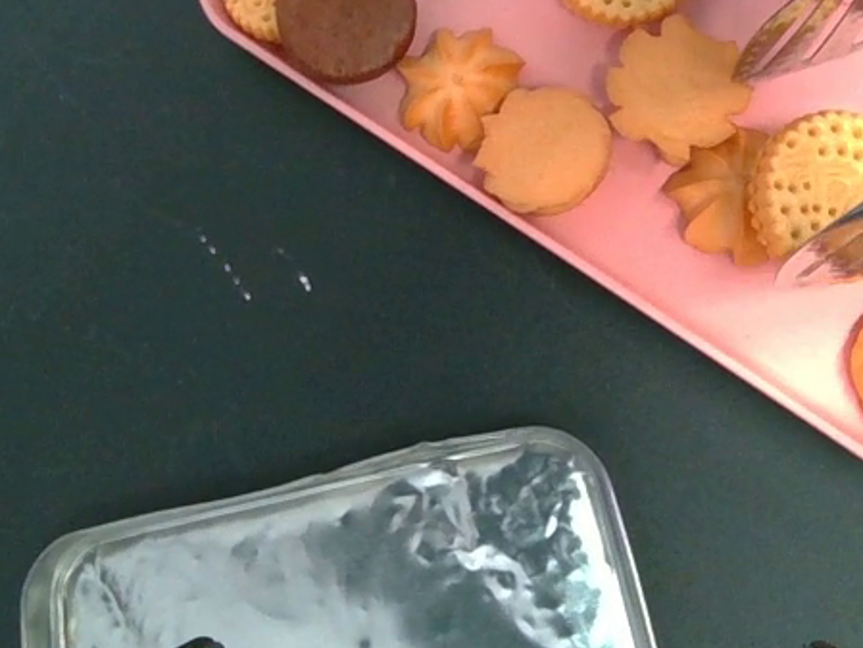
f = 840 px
(1) To drag a cursor across this photo from the orange cookie at column 677, row 95 to the dark brown cookie at column 345, row 2, which way would you move the mouse, right or left?
[A] right
[B] left
Solution: B
(2) Would the orange cookie at column 677, row 95 sit on the right once the photo is rotated through 180 degrees?
[A] no
[B] yes
Solution: A
